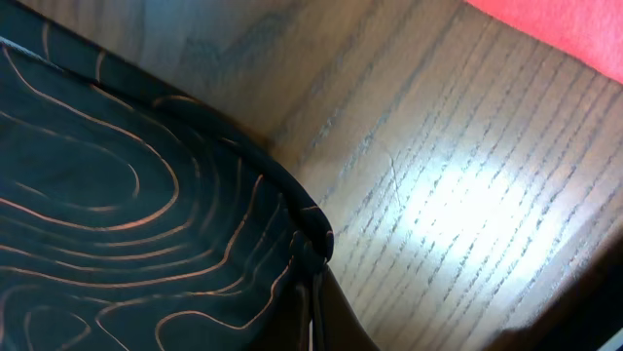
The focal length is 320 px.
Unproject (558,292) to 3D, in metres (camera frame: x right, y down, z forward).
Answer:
(0.116, 0.055, 0.145)

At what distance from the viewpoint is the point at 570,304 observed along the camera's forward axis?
147 millimetres

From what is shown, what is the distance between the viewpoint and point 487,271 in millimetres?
144

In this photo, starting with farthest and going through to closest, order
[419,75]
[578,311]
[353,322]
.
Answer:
[578,311] → [419,75] → [353,322]

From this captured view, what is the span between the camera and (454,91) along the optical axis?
122mm

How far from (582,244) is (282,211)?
5.21 inches

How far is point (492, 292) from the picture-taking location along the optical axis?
148 mm

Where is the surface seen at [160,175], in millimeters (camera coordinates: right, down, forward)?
(-64, 0, 136)

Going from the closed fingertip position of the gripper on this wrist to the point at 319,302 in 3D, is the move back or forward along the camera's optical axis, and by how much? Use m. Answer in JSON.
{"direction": "back", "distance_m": 0.023}

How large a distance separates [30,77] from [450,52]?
0.547 ft

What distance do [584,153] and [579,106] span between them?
0.019 meters

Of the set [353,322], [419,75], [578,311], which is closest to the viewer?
[353,322]

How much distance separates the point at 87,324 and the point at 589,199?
0.247 m

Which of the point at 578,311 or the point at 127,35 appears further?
the point at 578,311

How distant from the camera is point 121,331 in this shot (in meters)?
0.166

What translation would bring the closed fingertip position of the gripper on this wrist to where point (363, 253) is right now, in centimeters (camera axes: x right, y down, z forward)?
(2.6, 0.2, 5.1)

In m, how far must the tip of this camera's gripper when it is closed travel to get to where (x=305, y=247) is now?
0.044

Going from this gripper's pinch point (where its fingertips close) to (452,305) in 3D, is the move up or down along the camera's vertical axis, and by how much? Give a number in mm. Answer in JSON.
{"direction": "down", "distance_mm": 28}

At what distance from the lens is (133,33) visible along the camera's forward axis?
0.123m

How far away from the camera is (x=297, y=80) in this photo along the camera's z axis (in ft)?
0.408

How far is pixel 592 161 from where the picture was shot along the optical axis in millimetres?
126

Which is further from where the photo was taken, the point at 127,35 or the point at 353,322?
the point at 127,35

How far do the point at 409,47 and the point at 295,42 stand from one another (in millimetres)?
43

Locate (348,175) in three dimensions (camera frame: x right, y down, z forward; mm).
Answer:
(17, 0, 135)

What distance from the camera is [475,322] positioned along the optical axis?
15.3cm

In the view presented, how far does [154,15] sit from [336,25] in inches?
2.75

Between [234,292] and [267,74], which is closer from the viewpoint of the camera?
[267,74]
